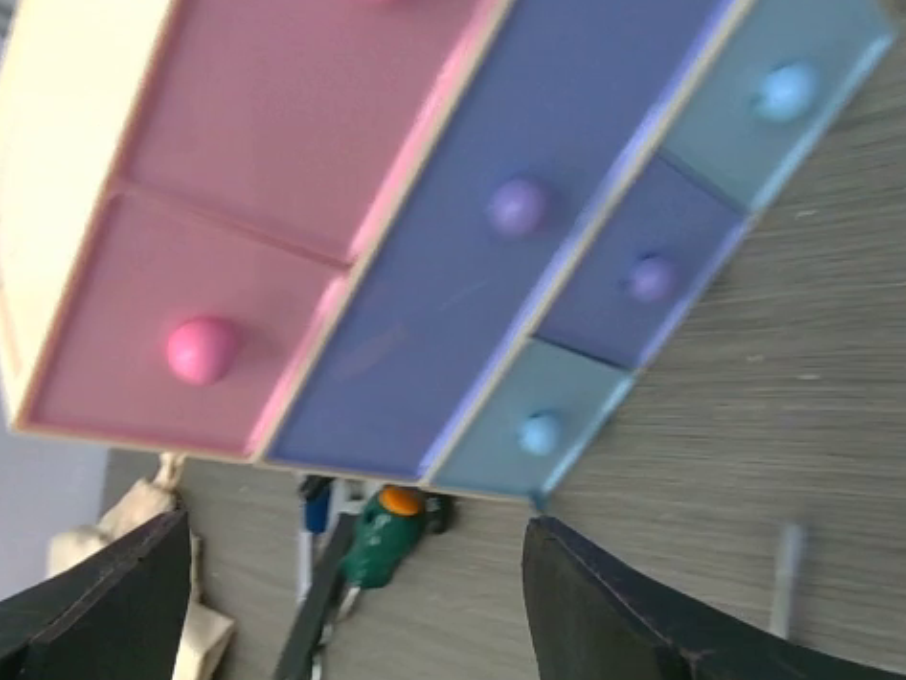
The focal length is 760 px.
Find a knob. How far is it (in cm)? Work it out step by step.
Pixel: (786, 96)
Opposite edges: (775, 69), (799, 117)
Span in pixels = √((799 - 775)² + (117 - 69)²) = 54 px
Actual span ≈ 1.9 cm
Depth = focal length × actual span / span in pixels = 760 × 1.9 / 54 = 26.7 cm
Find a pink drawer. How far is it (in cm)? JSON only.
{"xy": [190, 322], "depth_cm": 21.6}
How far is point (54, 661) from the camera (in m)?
0.086
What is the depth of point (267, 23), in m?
0.177
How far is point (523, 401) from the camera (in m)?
0.307
